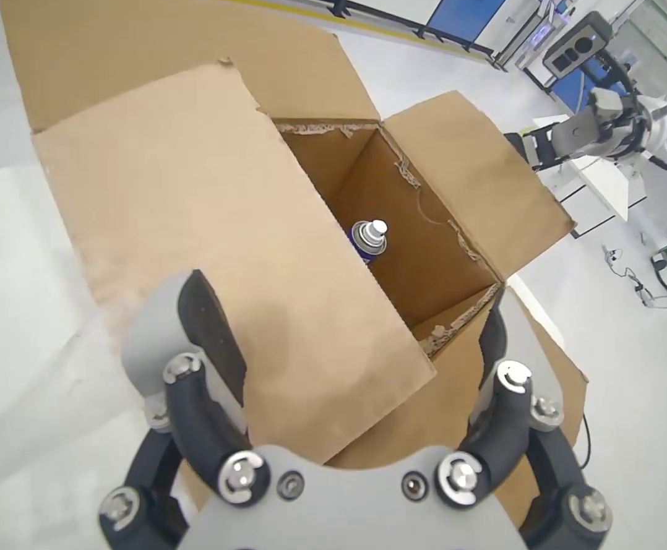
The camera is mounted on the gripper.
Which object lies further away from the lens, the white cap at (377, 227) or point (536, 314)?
point (536, 314)
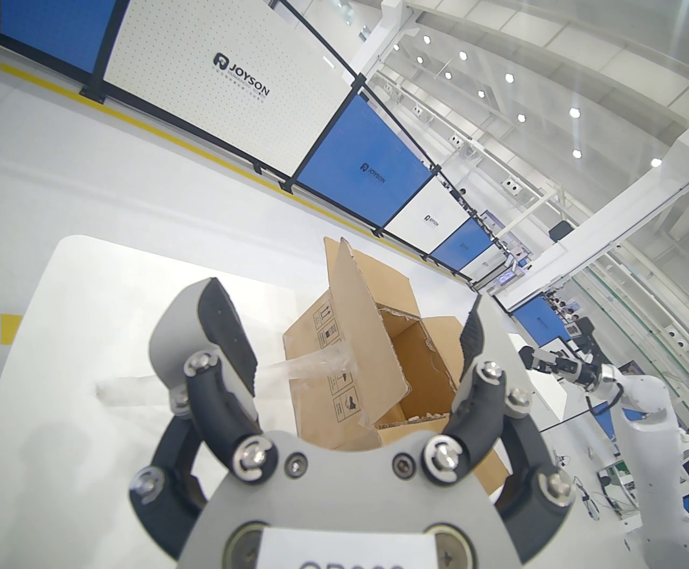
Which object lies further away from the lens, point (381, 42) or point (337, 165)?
point (381, 42)
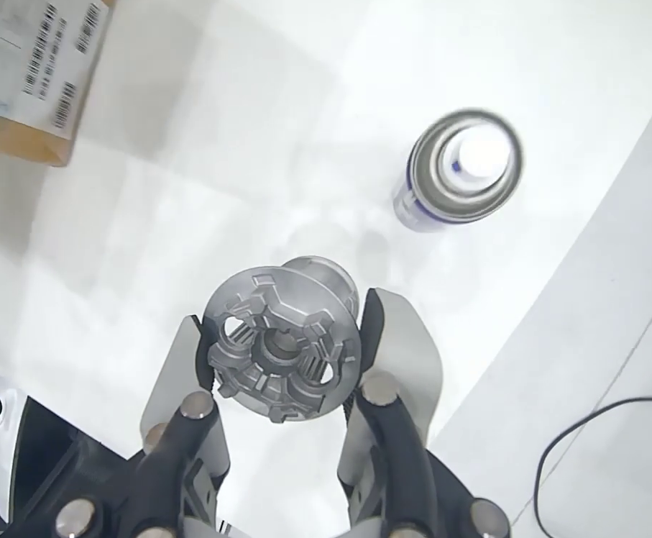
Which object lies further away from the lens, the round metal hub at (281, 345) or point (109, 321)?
point (109, 321)
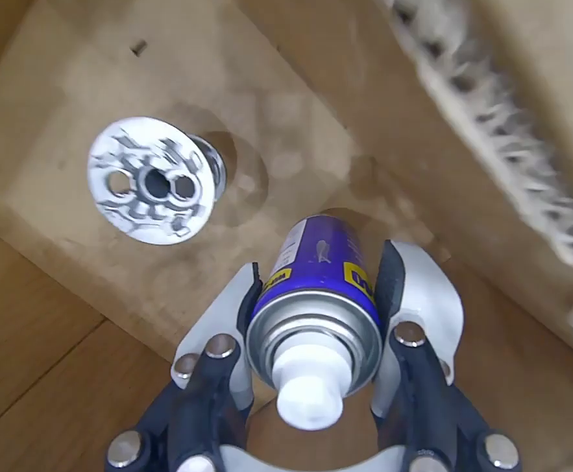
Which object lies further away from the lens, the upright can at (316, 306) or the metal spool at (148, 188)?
metal spool
